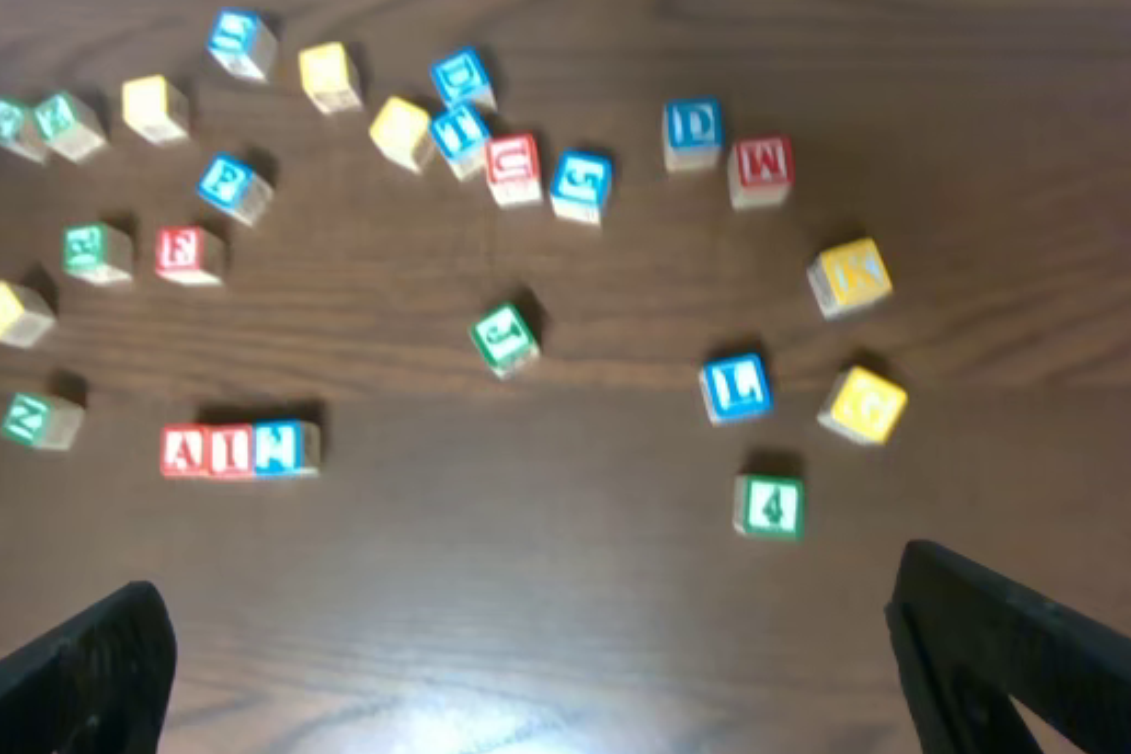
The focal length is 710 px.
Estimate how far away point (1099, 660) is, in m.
0.063
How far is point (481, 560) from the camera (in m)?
0.423
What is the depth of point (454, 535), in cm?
42.8
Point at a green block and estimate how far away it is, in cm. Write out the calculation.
Location: (770, 498)
Edges: (735, 503), (803, 508)
Apparent size = sqrt((803 - 735)^2 + (508 - 503)^2) = 68 px
True size: about 3.5 cm
Depth = focal length * true size / apparent size = 710 * 3.5 / 68 = 36.5 cm
